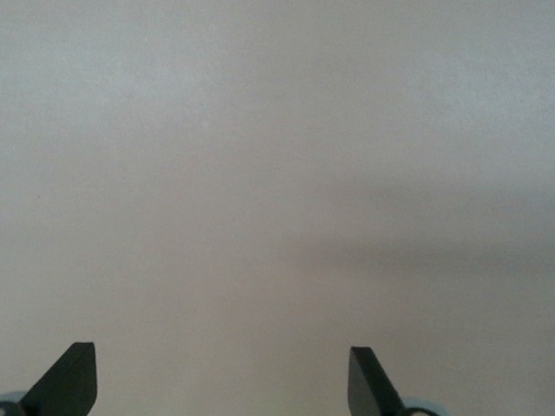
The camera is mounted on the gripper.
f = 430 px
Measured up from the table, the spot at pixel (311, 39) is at 0.000 metres.
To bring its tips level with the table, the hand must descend 0.453 metres.
